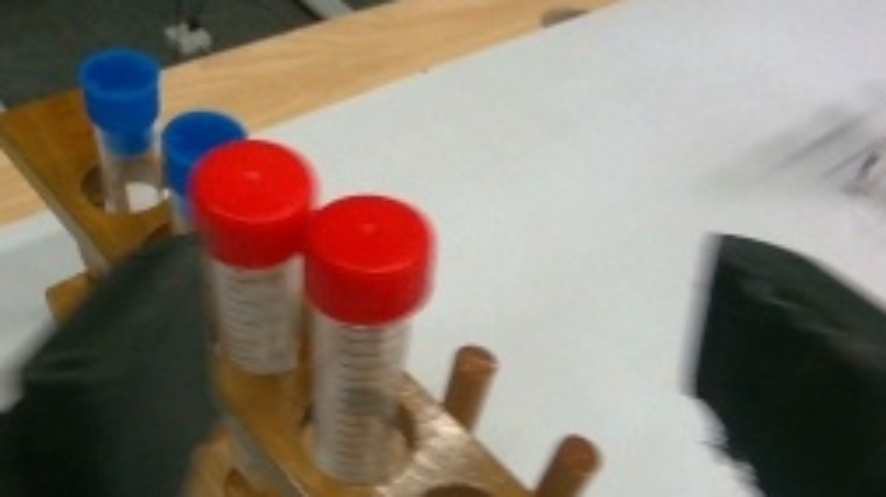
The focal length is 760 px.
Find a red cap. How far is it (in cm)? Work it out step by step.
Location: (365, 253)
Opposite edges: (306, 260), (432, 260)
Apparent size = 432 - 306 = 126 px
Actual size ≈ 2.0 cm
Depth = focal length · actual size / apparent size = 760 · 2.0 / 126 = 12.1 cm
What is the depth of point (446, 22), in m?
0.486
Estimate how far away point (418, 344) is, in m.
0.275
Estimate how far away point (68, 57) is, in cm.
148.7
